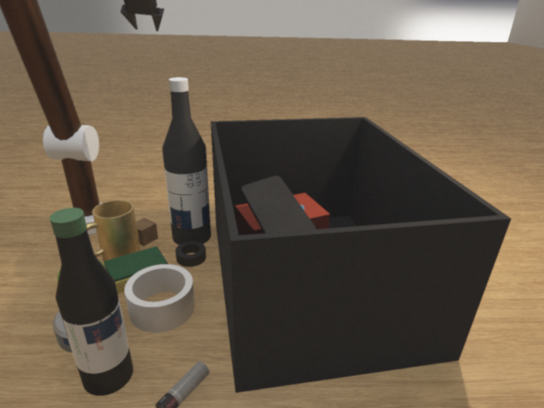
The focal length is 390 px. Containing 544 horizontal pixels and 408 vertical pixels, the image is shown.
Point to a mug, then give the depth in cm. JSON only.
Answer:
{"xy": [115, 229], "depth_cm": 65.2}

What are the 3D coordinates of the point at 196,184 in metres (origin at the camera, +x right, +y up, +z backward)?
(-0.134, 0.035, -0.688)

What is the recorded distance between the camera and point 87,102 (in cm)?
169.6

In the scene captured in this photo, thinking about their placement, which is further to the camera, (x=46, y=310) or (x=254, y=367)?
(x=46, y=310)

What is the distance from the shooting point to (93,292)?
40.0 centimetres

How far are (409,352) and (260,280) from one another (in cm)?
23.8

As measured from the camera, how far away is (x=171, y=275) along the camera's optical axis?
60.9 centimetres

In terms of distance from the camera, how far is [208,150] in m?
1.203

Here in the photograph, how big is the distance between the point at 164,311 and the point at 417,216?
0.392 m

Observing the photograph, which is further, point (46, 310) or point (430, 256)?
point (46, 310)

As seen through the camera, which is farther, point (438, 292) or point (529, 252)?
point (529, 252)

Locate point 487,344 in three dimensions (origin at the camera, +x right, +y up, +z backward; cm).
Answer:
(30.3, -19.8, -54.7)

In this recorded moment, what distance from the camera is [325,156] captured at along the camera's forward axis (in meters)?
0.780

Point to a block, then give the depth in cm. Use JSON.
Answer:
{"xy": [147, 231], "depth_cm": 73.4}

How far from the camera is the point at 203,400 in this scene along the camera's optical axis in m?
0.459

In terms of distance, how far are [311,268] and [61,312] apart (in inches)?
10.50

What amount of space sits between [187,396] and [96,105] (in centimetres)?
149.5

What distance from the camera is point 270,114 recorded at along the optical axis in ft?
5.226

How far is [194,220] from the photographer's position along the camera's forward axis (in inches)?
28.26
